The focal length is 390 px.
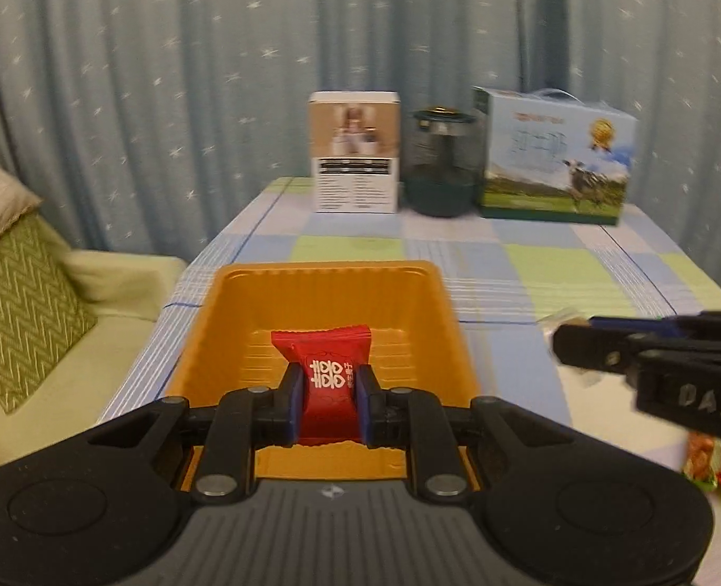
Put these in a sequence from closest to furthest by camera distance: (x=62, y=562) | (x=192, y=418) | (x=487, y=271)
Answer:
(x=62, y=562), (x=192, y=418), (x=487, y=271)

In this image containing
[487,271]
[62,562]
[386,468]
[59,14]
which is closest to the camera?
[62,562]

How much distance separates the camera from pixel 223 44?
0.662 metres

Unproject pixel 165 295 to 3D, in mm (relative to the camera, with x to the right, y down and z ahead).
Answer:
(-465, 9, 861)

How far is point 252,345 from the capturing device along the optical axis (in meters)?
0.370

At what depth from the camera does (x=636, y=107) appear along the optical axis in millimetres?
619

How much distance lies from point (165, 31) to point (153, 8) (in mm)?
70

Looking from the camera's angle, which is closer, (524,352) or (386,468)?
(386,468)

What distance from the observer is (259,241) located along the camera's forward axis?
541 mm

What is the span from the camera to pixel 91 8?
1.965ft

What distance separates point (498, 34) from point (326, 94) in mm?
338

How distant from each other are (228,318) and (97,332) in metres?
0.757

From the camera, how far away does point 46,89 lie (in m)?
0.714

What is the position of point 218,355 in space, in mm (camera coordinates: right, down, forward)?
(-116, 53, 306)

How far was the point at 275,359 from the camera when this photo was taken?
35.7 cm

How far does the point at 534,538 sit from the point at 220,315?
0.318 m

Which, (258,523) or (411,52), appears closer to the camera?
(258,523)

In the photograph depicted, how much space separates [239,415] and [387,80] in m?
0.779

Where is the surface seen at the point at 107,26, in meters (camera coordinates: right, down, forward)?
(-0.614, -0.659, 0.648)

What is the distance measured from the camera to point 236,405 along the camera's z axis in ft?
0.305

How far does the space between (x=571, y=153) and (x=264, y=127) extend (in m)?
0.606

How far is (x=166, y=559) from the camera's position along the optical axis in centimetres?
4.0

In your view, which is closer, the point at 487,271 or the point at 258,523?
the point at 258,523
